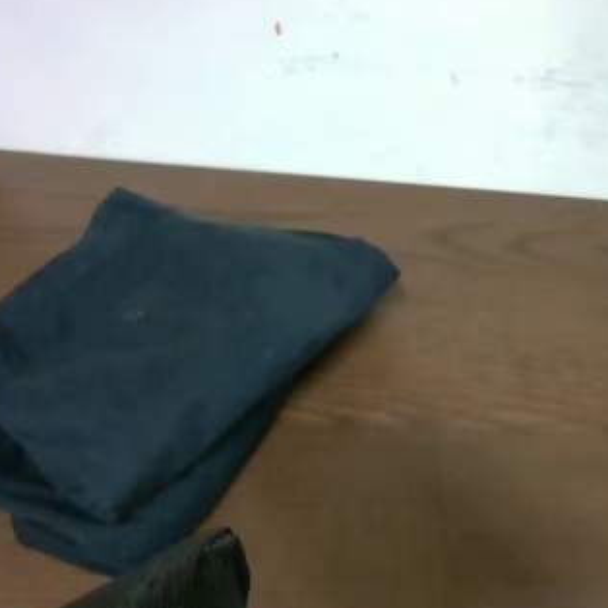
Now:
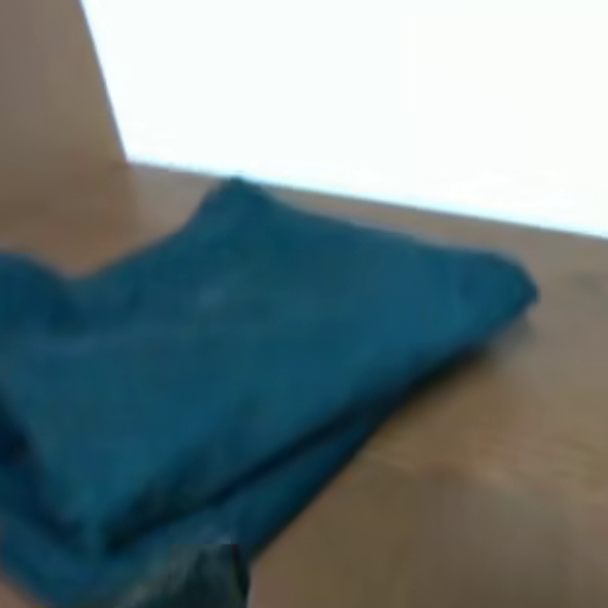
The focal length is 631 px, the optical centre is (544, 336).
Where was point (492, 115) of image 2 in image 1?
[340, 90]
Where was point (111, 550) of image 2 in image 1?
[121, 521]
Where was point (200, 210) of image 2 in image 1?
[92, 224]
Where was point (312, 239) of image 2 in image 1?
[204, 249]
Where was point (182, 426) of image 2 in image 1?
[151, 432]
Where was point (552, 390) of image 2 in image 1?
[421, 340]
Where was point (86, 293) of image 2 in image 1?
[17, 322]
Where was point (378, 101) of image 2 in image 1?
[229, 82]
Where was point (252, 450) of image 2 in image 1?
[203, 437]
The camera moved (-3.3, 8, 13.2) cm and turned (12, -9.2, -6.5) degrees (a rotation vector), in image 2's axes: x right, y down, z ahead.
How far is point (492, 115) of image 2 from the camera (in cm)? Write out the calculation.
Match in image 1: (340, 90)
Lens distortion: small
Corrected for the turn = (340, 90) rotated by (-12, 9.2, 6.5) degrees = (475, 224)
Disparity in y = 224 − 115 = 109 px
Pixels from centre = 224 − 336 = -112 px
Depth = (focal length × move down − pixels from centre × move ahead) / disparity = (631 × 8 − (-112) × 13.2) / 109 = (5048 − (-1478.4)) / 109 = 6526.4 / 109 = 59.9 cm
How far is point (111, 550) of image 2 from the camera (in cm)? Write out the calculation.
Match in image 1: (121, 521)
Lens distortion: too large to triangulate
Depth ≈ 26.2 cm
